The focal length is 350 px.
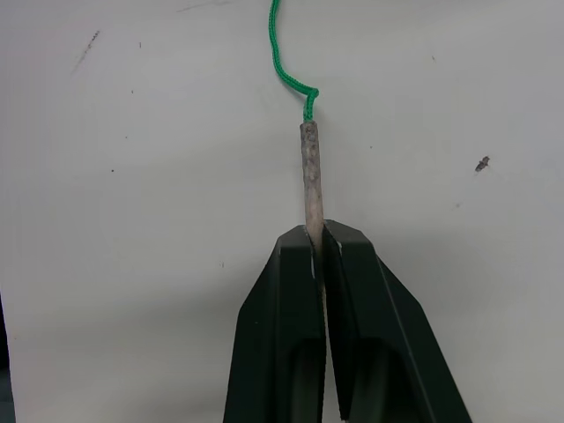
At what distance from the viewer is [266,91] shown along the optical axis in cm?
11.5

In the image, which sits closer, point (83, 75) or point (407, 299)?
point (407, 299)

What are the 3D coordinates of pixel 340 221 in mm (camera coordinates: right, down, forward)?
(17, 4, 102)

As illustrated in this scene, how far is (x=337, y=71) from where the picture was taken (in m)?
0.111

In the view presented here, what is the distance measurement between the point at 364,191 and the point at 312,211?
0.022 meters

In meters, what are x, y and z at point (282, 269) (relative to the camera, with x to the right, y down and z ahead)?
(0.000, 0.012, 0.069)

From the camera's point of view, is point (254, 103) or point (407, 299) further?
point (254, 103)

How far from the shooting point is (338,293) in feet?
0.234

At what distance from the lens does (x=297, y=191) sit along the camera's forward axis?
0.354 feet

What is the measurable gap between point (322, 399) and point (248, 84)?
0.312ft

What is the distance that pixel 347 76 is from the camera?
111mm

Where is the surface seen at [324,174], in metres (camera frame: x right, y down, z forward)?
(0.013, -0.010, 0.104)

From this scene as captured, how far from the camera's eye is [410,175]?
0.107 meters

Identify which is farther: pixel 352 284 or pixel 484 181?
pixel 484 181

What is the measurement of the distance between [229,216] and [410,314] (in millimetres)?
62

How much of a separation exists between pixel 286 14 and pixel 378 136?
5.3 cm

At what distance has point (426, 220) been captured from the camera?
104 mm

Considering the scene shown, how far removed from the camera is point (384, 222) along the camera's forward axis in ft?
0.338

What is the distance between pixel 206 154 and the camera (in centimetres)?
11.3

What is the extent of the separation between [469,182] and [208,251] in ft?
0.278

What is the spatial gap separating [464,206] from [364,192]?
0.032 meters
